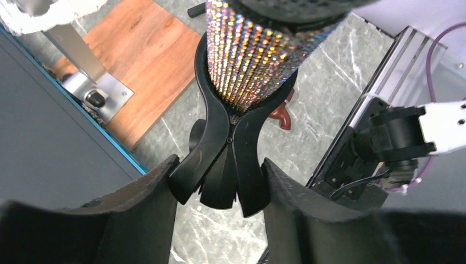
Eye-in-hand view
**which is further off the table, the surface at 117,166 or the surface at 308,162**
the surface at 117,166

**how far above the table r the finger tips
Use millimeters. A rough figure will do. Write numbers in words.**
two hundred eighty-five millimetres

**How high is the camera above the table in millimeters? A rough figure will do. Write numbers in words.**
four hundred thirty-five millimetres

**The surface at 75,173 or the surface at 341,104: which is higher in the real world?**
the surface at 75,173

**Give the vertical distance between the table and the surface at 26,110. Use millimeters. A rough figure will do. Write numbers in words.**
sixty-one millimetres

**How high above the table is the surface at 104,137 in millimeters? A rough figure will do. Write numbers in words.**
sixty-three millimetres

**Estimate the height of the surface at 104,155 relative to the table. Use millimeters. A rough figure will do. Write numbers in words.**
sixty-two millimetres

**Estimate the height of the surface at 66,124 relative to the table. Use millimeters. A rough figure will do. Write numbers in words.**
sixty-two millimetres

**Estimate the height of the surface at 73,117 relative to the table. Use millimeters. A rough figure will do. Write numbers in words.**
sixty-two millimetres

